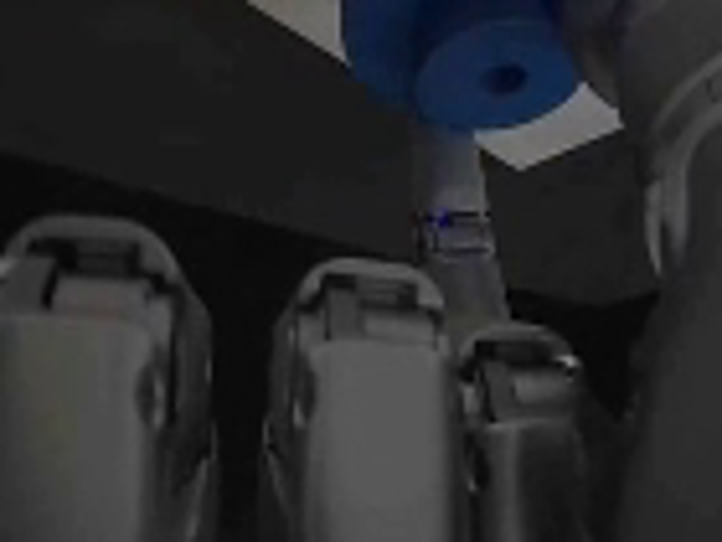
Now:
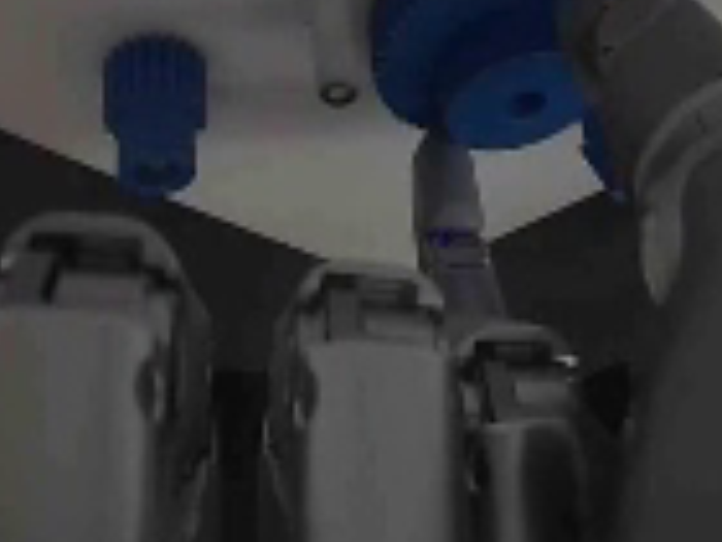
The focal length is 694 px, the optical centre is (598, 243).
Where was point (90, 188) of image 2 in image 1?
[299, 60]
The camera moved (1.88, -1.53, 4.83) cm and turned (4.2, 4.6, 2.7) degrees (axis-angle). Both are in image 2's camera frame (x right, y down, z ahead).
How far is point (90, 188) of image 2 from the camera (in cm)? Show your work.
In image 1: (299, 60)
Lens distortion: too large to triangulate
Depth by eye ≈ 15.0 cm
